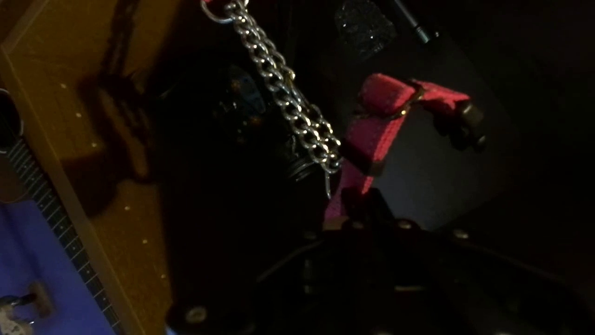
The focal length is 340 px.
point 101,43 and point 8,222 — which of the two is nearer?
point 101,43

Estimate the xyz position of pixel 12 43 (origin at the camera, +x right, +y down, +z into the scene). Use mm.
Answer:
(-232, -102, 276)

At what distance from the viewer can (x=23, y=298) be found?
858mm

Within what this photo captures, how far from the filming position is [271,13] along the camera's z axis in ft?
1.372

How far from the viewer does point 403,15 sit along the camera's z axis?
47.4 cm

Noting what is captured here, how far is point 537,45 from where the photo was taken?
1.314 feet

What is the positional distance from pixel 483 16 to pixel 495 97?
10.8cm

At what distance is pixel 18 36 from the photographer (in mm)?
273

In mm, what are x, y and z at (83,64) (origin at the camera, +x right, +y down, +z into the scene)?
(-209, -102, 330)

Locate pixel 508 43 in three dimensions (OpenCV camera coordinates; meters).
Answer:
(0.265, -0.160, 0.434)

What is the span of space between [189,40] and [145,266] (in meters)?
0.248

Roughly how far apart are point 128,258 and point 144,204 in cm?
5.8

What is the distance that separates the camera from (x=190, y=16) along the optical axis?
352 mm

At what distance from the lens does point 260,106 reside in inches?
17.02

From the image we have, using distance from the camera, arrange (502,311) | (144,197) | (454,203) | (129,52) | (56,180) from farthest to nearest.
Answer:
1. (454,203)
2. (129,52)
3. (144,197)
4. (56,180)
5. (502,311)

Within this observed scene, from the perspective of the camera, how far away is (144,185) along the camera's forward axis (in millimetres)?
315

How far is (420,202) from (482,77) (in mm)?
197

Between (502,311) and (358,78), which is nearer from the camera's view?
(502,311)

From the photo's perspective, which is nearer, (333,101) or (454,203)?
(454,203)

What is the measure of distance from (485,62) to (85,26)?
0.474m

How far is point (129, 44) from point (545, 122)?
497 millimetres

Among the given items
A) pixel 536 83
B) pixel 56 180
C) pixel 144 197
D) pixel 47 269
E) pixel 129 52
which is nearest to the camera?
pixel 56 180

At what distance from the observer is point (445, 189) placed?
0.501 metres
